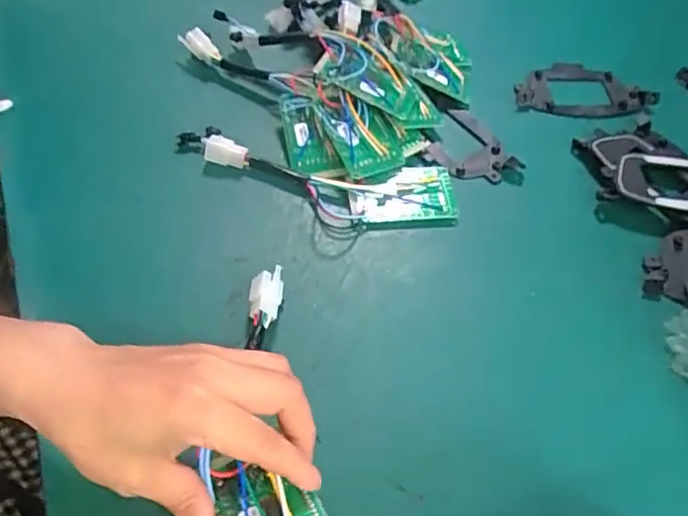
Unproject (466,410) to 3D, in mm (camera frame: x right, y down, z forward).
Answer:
(76, 95, 373)

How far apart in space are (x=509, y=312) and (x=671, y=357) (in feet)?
0.36

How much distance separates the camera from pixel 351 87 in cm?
47.3

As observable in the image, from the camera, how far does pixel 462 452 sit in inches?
14.15

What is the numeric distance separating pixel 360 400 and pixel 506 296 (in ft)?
0.43

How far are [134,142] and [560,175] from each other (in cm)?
35.8

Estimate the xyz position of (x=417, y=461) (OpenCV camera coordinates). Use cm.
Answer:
(4.3, 12.0, 35.5)

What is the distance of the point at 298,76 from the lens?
0.51 metres

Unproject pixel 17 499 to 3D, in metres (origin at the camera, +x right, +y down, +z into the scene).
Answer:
(-0.265, 0.196, 0.480)

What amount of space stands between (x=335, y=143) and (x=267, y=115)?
0.08 meters

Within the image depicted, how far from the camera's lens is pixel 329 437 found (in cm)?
35.7

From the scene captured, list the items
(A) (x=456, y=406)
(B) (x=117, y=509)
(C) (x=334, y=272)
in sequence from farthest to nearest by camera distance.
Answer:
(C) (x=334, y=272) → (A) (x=456, y=406) → (B) (x=117, y=509)

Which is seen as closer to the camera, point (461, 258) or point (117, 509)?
point (117, 509)

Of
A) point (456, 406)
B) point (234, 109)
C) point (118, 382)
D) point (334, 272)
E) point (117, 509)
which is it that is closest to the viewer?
point (118, 382)

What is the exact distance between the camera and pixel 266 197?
45.4 cm

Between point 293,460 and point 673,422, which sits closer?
point 293,460

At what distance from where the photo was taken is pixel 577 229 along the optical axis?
1.527 ft

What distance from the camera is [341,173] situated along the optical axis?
458 millimetres

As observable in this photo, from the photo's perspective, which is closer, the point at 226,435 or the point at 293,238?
the point at 226,435

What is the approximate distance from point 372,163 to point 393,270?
0.299 feet

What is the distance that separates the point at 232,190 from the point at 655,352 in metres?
0.32

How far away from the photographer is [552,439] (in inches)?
14.46

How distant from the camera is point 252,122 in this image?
502 mm
